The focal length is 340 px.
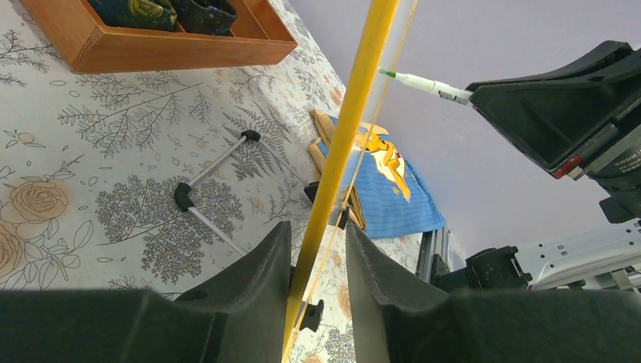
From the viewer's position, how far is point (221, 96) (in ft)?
1.30

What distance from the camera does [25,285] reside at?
17.6 cm

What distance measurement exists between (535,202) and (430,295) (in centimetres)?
90.0

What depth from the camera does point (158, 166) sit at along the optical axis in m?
0.28

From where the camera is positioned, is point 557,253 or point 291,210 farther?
point 557,253

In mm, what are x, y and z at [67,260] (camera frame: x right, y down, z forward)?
(-149, 47, 196)

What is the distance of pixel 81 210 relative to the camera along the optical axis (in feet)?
0.71

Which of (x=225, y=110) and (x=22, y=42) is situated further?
(x=225, y=110)

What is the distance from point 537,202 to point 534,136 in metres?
0.69

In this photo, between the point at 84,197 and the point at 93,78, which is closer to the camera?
the point at 84,197

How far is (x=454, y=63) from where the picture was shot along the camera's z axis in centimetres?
76.8

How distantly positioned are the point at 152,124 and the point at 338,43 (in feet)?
2.12

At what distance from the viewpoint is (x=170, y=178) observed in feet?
0.93

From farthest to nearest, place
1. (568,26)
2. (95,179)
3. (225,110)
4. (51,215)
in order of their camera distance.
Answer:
(568,26)
(225,110)
(95,179)
(51,215)

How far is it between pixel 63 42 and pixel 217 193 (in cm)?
16.4

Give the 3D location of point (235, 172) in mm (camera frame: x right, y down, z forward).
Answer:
(-88, -10, 350)

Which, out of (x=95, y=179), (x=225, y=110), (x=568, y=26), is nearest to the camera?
(x=95, y=179)

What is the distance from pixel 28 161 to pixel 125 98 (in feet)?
0.33

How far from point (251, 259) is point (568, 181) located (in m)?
0.91

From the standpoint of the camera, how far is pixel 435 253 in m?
0.70

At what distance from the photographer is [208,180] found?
314 millimetres

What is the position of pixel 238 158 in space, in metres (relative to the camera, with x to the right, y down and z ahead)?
(-0.089, -0.025, 0.364)

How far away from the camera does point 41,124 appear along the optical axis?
0.22 metres
